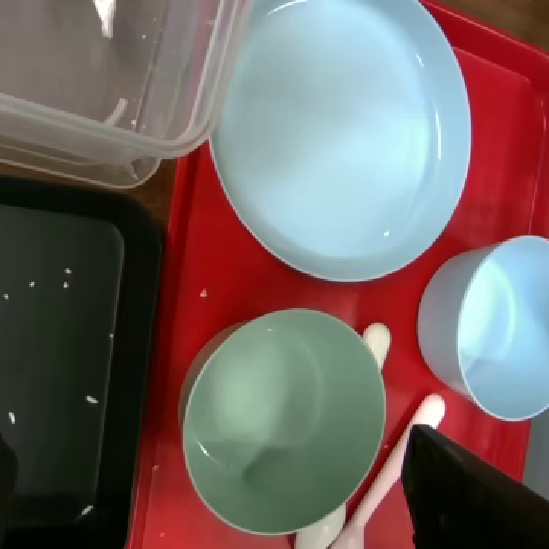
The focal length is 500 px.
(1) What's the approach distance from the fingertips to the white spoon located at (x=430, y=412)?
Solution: Close to 19.4 cm.
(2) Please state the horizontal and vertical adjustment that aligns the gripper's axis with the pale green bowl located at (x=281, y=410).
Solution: It's 4.5 cm right and 13.7 cm down.
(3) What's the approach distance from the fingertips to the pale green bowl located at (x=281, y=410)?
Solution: Close to 16.7 cm.
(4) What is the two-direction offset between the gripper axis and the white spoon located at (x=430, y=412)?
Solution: Go 15.3 cm right and 16.2 cm down.
